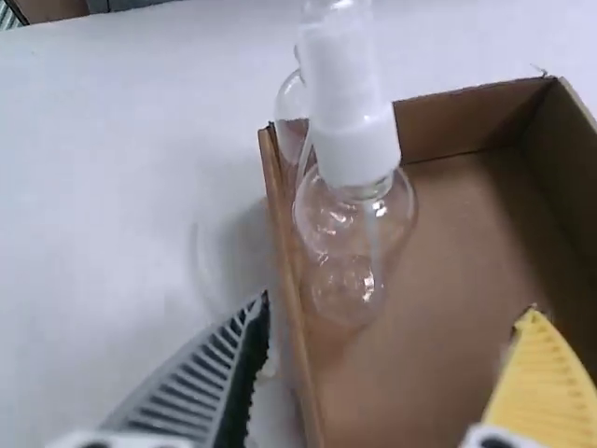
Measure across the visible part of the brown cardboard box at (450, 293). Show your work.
Real span ≈ 14.9 cm
Edge pixels: (420, 97), (471, 422)
Span in pixels = sqrt((471 - 420)^2 + (422 - 97)^2) = 329 px
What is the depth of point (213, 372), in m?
0.097
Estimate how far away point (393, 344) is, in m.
0.196
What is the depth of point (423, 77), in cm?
27.0
